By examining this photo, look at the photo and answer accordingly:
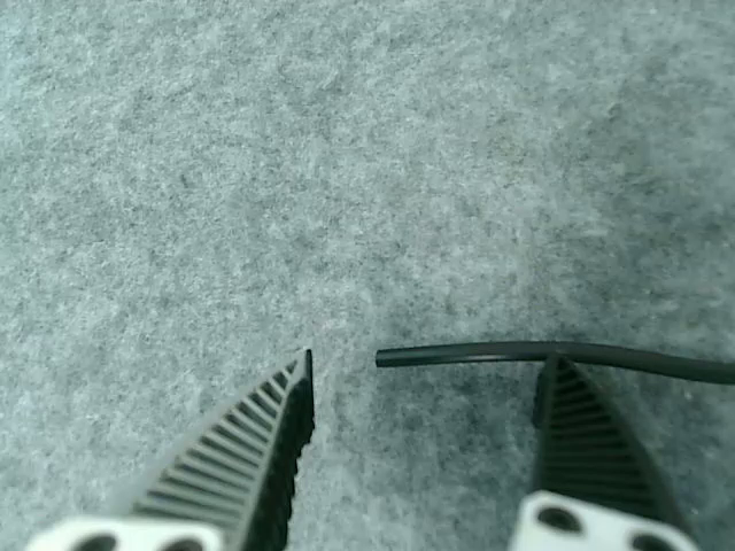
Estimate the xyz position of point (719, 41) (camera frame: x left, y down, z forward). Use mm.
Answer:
(-107, -71, 155)

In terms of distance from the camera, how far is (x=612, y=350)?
0.138 metres

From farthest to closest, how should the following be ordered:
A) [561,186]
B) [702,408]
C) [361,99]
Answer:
[361,99] → [561,186] → [702,408]

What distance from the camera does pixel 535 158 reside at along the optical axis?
0.521ft

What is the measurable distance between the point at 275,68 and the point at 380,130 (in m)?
0.050

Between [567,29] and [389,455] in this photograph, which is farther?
[567,29]

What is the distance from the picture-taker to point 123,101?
20.4 cm

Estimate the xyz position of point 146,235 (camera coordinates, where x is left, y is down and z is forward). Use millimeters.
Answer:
(78, -15, 185)

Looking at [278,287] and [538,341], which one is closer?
[538,341]

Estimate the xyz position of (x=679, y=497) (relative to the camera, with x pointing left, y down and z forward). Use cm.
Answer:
(-7.7, 5.4, 12.7)

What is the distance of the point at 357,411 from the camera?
0.151 meters

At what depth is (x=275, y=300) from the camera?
0.549ft

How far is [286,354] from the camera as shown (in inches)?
6.36

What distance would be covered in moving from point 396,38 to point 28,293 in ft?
0.534

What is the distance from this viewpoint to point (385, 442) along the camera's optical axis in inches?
5.78

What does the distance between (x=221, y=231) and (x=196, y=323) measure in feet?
0.106

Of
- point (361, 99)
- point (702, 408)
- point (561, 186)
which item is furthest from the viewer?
point (361, 99)

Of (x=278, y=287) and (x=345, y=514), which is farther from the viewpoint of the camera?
(x=278, y=287)

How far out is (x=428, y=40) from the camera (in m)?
0.179

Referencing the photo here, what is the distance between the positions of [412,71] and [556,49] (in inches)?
1.82

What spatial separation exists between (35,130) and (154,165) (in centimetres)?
6.3

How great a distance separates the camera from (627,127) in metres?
0.155
